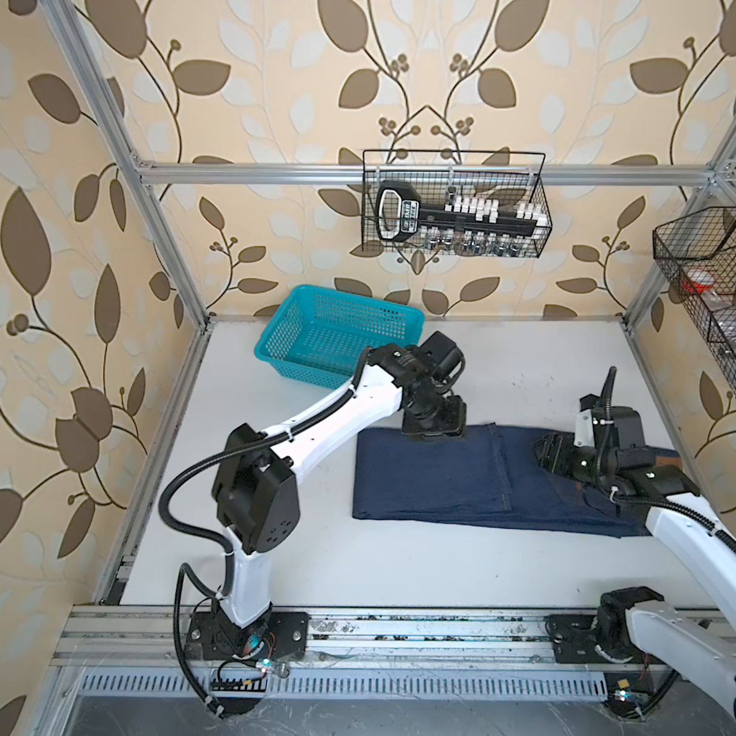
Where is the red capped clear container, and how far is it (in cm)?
(701, 280), 82.3 cm
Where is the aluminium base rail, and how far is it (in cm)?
(107, 654), 73.9 cm
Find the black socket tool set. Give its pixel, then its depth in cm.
(455, 223), 86.0 cm
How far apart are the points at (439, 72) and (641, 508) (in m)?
0.776
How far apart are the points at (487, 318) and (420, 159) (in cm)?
48.1
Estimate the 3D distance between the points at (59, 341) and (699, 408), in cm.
128.3
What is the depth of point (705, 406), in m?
1.001
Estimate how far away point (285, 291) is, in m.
1.184
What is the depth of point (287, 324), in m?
1.121
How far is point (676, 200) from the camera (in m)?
1.000
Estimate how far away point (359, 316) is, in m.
1.161
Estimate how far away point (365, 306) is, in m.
1.142
